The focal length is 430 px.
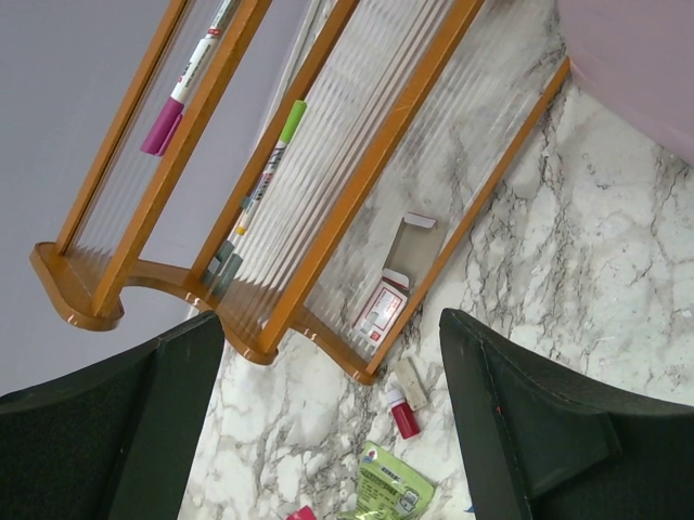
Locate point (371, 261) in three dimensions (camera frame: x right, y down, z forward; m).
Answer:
(0.025, -0.005, 0.519)

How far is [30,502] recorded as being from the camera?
63 millimetres

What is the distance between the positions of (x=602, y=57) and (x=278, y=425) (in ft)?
1.71

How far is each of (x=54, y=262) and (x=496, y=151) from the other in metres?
0.43

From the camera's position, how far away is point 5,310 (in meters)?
0.49

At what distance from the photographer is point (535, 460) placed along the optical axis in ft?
0.25

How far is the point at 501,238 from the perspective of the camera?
44.1cm

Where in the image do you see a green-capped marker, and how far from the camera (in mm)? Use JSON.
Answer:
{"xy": [268, 168], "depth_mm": 409}

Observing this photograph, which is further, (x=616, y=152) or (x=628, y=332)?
(x=616, y=152)

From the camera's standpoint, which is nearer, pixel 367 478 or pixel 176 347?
pixel 176 347

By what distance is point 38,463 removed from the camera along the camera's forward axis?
0.06 metres

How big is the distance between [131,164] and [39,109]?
9.86 inches

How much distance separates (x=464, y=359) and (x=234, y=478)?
22.08 inches

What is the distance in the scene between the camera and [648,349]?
360mm

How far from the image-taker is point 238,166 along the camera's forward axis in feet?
2.21

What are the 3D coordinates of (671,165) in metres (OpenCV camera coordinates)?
(0.285, -0.089, 0.373)

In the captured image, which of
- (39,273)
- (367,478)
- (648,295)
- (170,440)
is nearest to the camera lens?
(170,440)

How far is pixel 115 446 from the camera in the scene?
81mm
